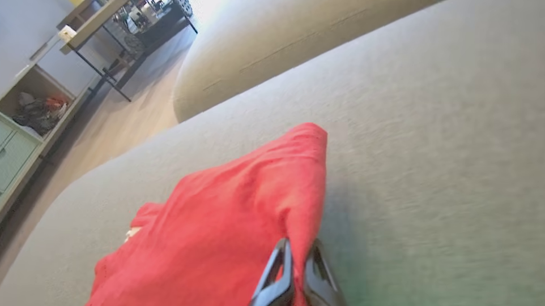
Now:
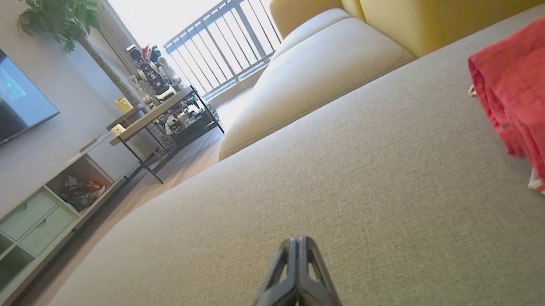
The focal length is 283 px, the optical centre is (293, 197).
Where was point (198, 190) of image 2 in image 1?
[131, 209]
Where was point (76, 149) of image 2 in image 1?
[25, 57]
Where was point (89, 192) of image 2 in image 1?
[49, 111]
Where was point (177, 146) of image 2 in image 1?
[144, 51]
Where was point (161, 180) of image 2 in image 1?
[128, 97]
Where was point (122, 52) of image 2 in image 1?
out of view
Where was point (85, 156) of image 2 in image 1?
[35, 67]
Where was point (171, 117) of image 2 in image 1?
[134, 10]
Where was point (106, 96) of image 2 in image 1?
out of view
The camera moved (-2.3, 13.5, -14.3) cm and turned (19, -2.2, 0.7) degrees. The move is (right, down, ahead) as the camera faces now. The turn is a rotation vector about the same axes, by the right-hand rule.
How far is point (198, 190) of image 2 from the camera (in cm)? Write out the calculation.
Match in image 1: (131, 209)
Lens distortion: small
With the camera's turn undone = (131, 209) rotated by (-19, 2.2, -0.7) degrees = (135, 309)
Shift in y = 309 - 190 = 119 px
Pixels from centre = 309 - 197 = 112 px
Depth = (focal length × move down - pixels from centre × move ahead) / shift = (283 × 13.5 - 112 × (-14.3)) / 119 = (3820.5 - (-1601.6)) / 119 = 5422.1 / 119 = 45.6 cm
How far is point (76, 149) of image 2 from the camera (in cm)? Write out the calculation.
Match in image 1: (25, 57)
Lens distortion: too large to triangulate
Estimated depth ≈ 262.0 cm
